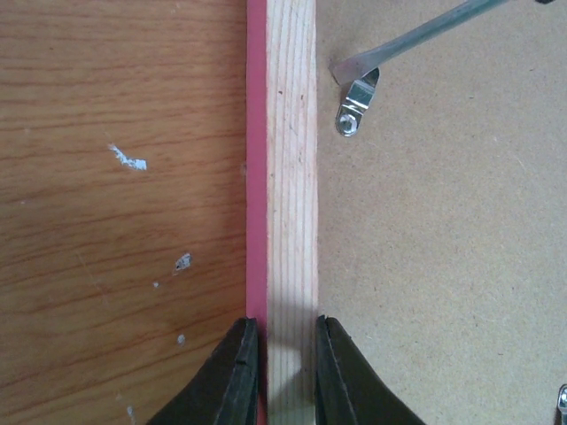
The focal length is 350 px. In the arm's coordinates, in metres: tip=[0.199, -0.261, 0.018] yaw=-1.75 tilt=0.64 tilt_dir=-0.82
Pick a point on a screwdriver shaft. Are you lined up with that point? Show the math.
Screwdriver shaft: pixel (416, 36)
Spot straight below the gripper: (285, 340)
Gap right in the picture ≈ 0.046 m
Gap up in the picture ≈ 0.096 m
Picture right, in the arm's axes = (cos(yaw), sin(yaw)) = (cos(-1.75), sin(-1.75)) = (-0.178, -0.984)
Picture up, in the arm's axes = (-sin(yaw), cos(yaw)) = (0.984, -0.178)
Move = gap right × picture right + gap up × picture up = 0.046 × (-0.178, -0.984) + 0.096 × (0.984, -0.178) = (0.086, -0.062) m
Target = tip + move = (0.199, -0.261) + (0.086, -0.062) = (0.285, -0.323) m
Length of the move = √(0.086² + (-0.062)²) = 0.106 m
Lined up (within 0.02 m)? 0.106 ≥ 0.02, so no
